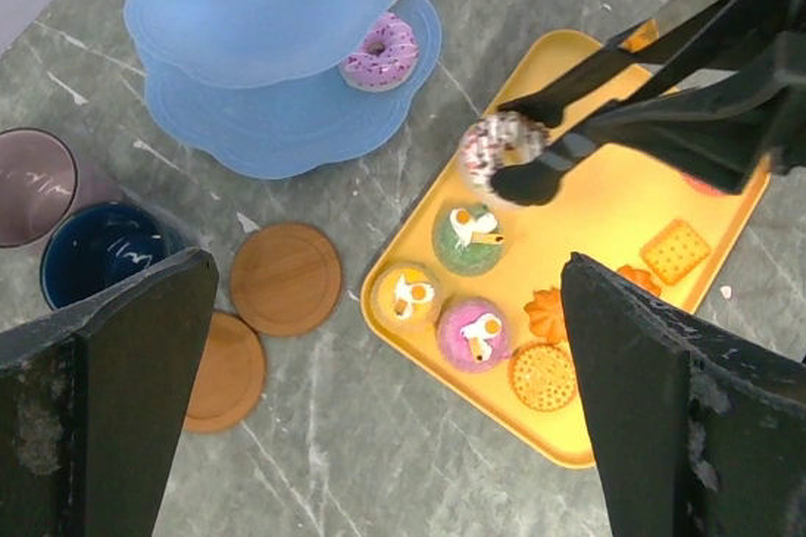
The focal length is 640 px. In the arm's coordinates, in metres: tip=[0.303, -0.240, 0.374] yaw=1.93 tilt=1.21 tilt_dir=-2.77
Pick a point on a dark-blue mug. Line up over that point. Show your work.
Dark-blue mug: pixel (111, 242)
Spot straight below the gripper: (415, 358)
Error right in the image ~ -0.231 m
Error up in the image ~ 0.081 m
Image right, in the arm's axes = (cos(yaw), sin(yaw)) = (cos(1.93), sin(1.93)) = (-0.352, 0.936)
Image up, in the arm's axes = (-sin(yaw), cos(yaw)) = (-0.936, -0.352)
Move = error right * image right + error up * image up = -0.231 * (-0.352, 0.936) + 0.081 * (-0.936, -0.352) = (0.005, -0.245) m
Target = tip + move = (0.303, -0.240) + (0.005, -0.245) = (0.308, -0.485) m
Length of the move = sqrt(0.005**2 + (-0.245)**2) = 0.245 m
Lined up before moving (within 0.02 m)? 0.245 >= 0.02, so no
